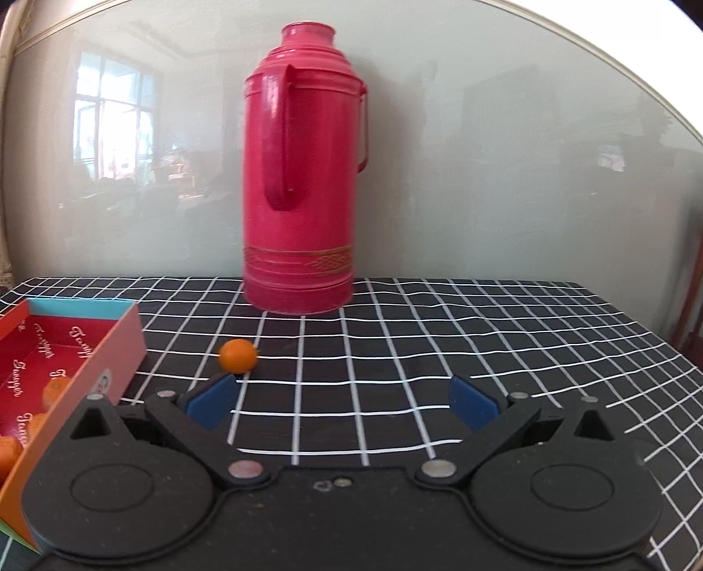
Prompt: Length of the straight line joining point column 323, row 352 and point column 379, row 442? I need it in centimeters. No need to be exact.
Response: 12 cm

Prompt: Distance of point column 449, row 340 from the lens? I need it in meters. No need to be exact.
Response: 0.34 m

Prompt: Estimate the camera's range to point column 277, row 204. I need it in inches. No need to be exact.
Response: 13 in

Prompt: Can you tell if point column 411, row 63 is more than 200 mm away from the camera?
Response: yes

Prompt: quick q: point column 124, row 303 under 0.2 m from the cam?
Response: no

